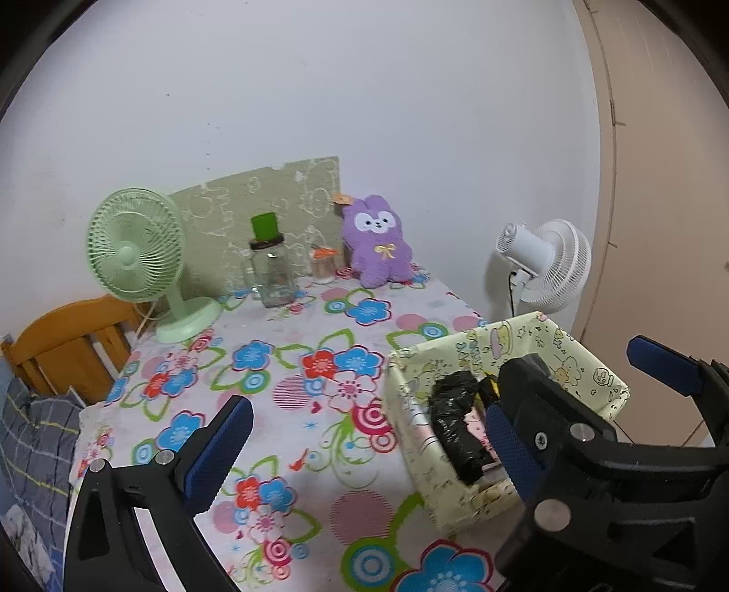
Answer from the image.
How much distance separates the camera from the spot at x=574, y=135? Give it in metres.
Its depth is about 0.656 metres.
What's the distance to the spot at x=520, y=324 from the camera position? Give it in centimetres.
Around 27.5 centimetres.
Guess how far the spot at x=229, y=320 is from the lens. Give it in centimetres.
52.7 centimetres, roughly.
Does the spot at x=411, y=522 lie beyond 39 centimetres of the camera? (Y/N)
N
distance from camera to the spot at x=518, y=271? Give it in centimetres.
About 68.0 centimetres.
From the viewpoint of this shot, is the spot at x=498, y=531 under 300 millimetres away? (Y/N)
Y
